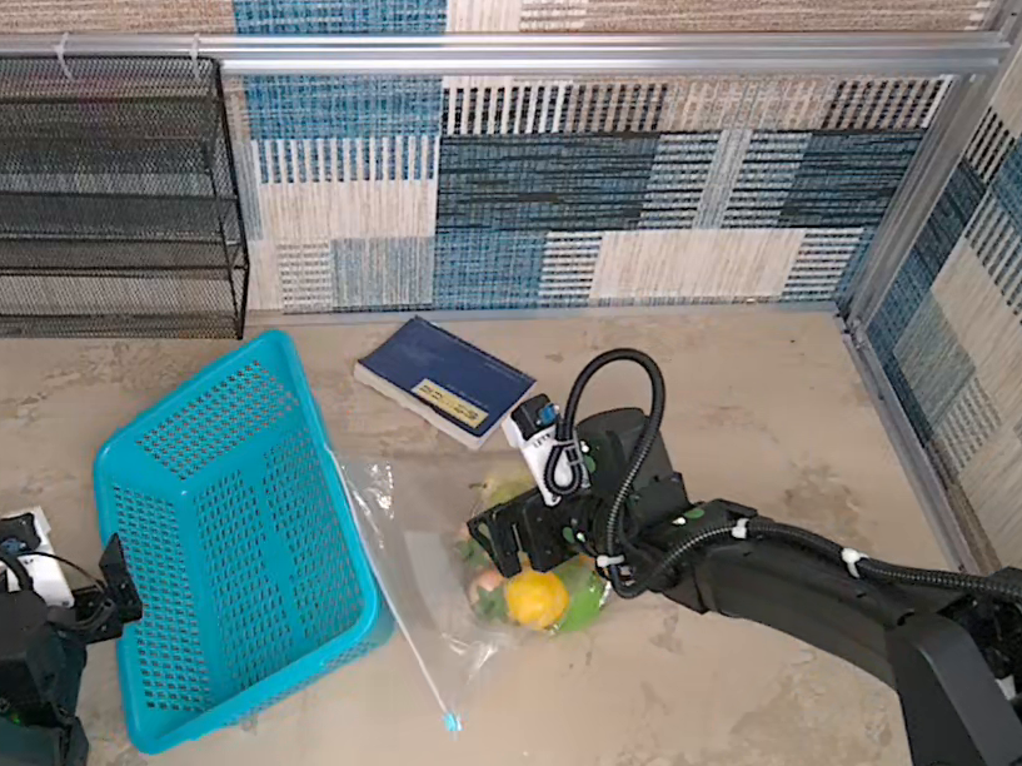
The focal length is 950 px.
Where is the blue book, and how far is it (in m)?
(444, 379), 1.145 m
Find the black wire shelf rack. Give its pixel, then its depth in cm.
(49, 198), 111.8 cm
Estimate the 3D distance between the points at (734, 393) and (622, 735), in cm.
47.8
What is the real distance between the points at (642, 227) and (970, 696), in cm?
80.0
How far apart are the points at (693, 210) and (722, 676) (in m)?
0.556
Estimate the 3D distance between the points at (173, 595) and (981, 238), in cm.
93.4
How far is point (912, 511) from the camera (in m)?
1.042
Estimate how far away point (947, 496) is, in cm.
109.2
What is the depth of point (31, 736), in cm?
65.5
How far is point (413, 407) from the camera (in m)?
1.118
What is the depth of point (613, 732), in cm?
88.4
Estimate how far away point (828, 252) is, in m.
1.207
